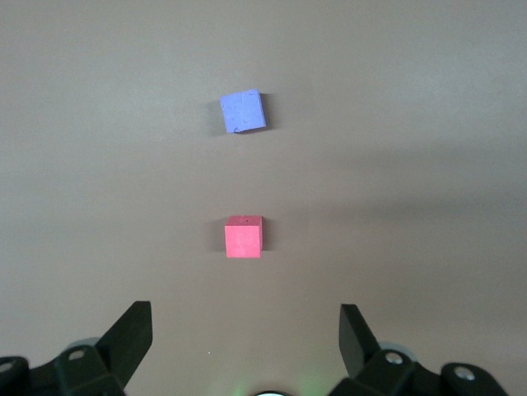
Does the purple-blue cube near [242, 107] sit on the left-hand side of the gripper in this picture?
Yes.
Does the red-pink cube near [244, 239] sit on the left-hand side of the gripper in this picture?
Yes.
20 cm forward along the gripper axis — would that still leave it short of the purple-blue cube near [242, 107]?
Yes.
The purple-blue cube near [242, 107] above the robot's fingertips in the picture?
Yes.
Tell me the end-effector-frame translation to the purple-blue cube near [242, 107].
2.8 cm to the left, then 18.0 cm up, then 35.8 cm forward.
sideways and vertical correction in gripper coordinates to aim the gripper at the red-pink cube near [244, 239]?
2.9 cm to the left, then 3.8 cm down.
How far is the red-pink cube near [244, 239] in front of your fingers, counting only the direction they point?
About 39.0 cm.
